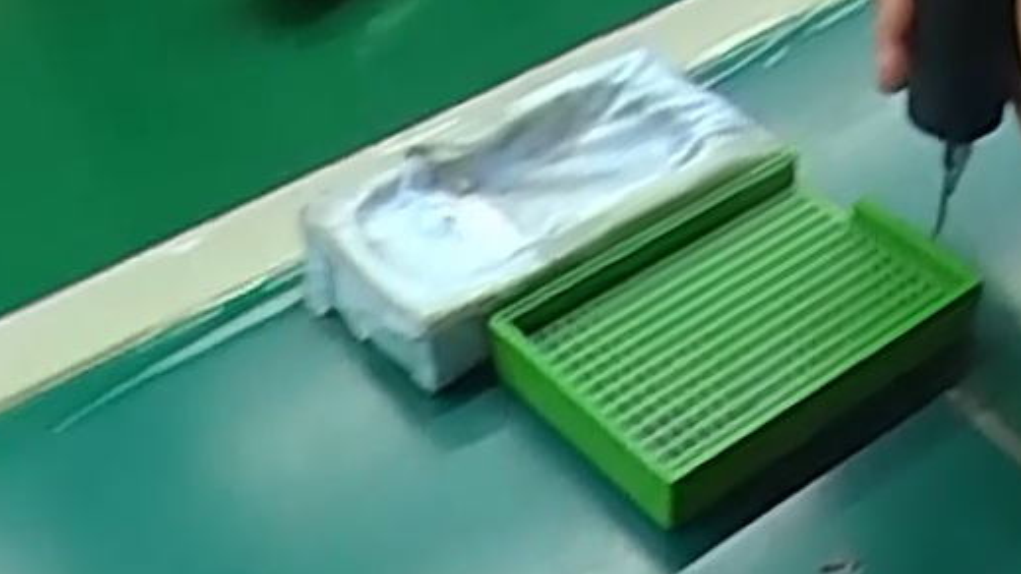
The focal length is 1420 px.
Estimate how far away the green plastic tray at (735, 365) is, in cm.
47.0
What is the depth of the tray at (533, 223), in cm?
50.5
